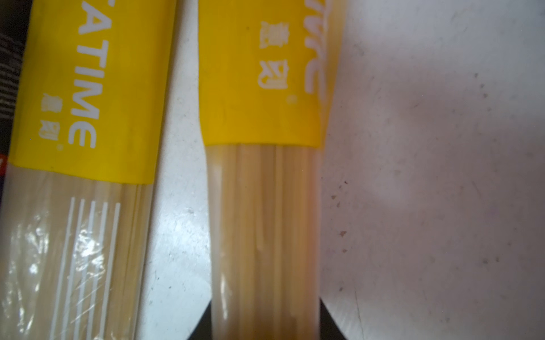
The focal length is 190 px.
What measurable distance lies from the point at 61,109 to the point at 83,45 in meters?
0.034

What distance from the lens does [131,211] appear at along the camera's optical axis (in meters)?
0.112

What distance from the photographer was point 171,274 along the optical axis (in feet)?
0.404

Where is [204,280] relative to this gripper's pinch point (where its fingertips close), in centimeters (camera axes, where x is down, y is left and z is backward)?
(1.6, 3.5, -2.7)

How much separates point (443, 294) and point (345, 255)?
5.6 centimetres

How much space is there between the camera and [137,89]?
104 millimetres

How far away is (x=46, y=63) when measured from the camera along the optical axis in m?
0.101

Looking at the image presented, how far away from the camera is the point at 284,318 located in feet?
0.173

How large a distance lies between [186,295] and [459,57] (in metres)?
0.208

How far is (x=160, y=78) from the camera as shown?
0.370 ft

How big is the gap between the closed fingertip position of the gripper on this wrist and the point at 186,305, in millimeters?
63

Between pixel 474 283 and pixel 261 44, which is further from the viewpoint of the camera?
pixel 474 283

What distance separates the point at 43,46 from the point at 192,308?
16.4 cm

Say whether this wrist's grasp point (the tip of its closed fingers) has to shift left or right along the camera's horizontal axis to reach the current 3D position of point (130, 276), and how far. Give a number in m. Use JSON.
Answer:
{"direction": "left", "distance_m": 0.078}

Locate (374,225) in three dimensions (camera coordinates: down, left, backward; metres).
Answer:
(0.030, -0.066, -0.110)

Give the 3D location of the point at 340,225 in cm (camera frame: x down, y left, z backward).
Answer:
(3.1, -4.7, -11.2)

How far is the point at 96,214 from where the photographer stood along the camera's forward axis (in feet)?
0.339

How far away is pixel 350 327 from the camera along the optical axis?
4.40 inches

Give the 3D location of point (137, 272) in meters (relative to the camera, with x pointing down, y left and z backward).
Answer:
(0.060, 0.077, -0.118)

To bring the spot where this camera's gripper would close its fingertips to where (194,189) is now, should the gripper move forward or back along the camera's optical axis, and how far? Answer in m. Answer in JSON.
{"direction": "forward", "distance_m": 0.027}

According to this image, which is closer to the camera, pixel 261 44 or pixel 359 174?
pixel 261 44

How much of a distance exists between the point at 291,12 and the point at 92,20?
10.6 cm

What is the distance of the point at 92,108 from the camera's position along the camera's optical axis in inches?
3.94

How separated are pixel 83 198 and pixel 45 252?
0.036 meters

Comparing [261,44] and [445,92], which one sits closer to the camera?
[261,44]
